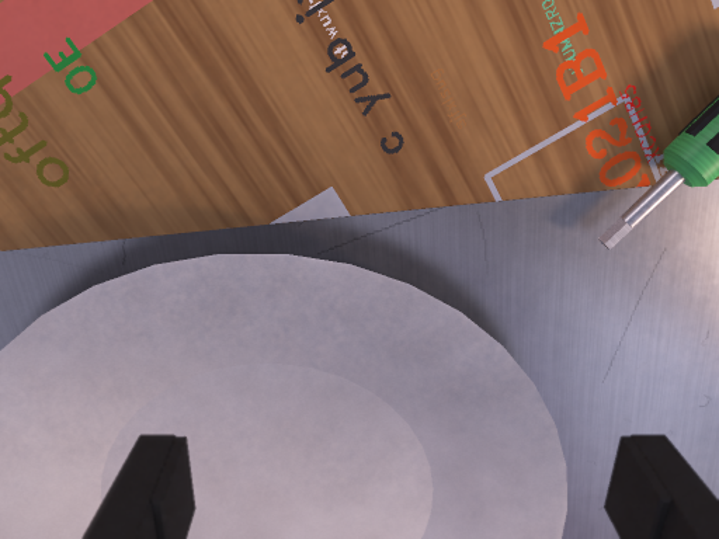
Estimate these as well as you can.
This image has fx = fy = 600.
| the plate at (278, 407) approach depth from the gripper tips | 4.2 inches. |
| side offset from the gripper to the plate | Left: 1.4 inches. |
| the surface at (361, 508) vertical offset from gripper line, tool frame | Down: 4.6 inches. |
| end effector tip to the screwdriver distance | 5.6 inches. |
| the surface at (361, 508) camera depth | 9.7 inches. |
